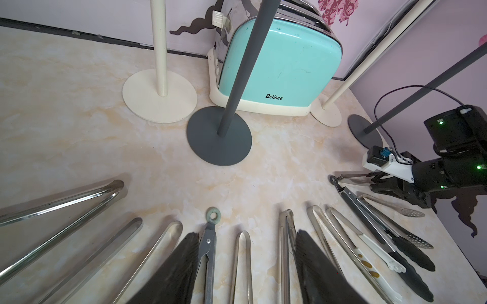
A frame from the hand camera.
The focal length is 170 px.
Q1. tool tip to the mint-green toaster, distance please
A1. The gap is 12.6 inches.

